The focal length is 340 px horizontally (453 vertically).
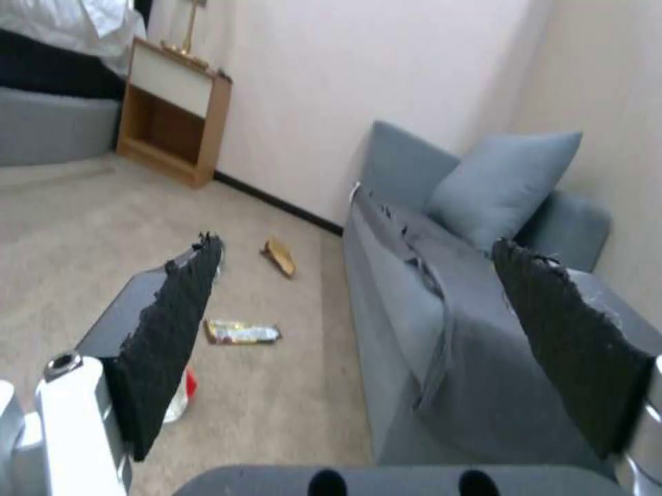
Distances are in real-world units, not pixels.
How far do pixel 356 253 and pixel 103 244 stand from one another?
0.840 meters

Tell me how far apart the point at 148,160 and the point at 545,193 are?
5.802 feet

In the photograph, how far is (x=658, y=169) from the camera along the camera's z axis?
1073 millimetres

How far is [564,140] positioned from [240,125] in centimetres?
158.7

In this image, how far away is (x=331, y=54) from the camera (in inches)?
74.97

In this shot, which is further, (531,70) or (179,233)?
(531,70)

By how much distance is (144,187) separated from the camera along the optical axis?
1430 mm

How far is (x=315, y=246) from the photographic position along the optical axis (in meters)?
1.713

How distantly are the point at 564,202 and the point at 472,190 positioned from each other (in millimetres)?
344

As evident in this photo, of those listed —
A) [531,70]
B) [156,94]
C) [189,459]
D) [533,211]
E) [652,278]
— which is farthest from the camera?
[531,70]

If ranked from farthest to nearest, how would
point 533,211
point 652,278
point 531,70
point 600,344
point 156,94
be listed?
point 531,70
point 156,94
point 533,211
point 652,278
point 600,344

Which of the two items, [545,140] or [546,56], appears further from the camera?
[546,56]

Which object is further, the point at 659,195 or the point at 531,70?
the point at 531,70

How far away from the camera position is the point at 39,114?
114.2 centimetres

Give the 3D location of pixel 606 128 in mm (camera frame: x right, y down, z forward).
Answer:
(1080, -358, 1307)

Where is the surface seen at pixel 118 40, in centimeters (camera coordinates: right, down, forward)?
(-88.0, -64.8, 137.4)

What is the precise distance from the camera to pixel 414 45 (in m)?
1.901

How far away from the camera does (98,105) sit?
4.732 feet

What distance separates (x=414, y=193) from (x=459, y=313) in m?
1.372

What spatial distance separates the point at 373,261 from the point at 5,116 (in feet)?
3.905

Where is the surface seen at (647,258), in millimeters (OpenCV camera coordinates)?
(983, 21, 1038)

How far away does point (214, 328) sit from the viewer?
2.695 ft

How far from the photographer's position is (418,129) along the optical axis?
1.985m
